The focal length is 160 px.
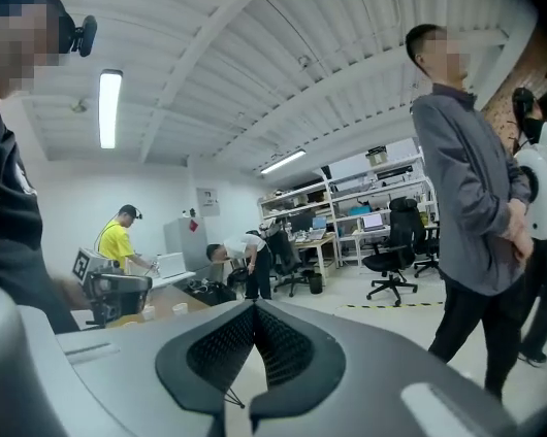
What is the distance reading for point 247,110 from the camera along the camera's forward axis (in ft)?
6.80

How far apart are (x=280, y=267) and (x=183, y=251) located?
147.2cm

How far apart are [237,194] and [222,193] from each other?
0.47 metres

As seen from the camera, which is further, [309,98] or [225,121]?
[225,121]

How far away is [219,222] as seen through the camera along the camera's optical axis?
3042 mm

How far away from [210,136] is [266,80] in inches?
54.40

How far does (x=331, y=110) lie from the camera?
237.0 cm

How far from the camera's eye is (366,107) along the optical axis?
2307mm

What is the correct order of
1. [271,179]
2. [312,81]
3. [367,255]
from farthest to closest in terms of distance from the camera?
[271,179], [367,255], [312,81]

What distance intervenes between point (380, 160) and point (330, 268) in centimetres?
219.7

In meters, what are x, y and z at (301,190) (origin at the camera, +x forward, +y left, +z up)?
(3.638, -0.665, 0.662)

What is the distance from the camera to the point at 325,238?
8.894ft

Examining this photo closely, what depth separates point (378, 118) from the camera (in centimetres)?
254.9

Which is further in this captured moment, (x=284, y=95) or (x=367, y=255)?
(x=367, y=255)

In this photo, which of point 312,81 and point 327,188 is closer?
point 312,81

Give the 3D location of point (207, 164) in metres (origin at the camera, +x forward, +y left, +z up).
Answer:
(3.081, 1.380, 1.173)

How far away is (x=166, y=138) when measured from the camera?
2.11 m

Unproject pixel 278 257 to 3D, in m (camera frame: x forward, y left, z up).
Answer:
(2.381, -0.077, -0.597)

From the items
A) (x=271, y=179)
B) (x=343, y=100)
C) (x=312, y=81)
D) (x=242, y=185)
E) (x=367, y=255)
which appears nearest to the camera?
(x=312, y=81)

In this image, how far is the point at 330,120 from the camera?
266.2cm

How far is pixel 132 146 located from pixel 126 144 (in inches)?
4.56

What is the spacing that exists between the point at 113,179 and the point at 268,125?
2691 mm

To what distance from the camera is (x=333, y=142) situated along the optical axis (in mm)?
3286
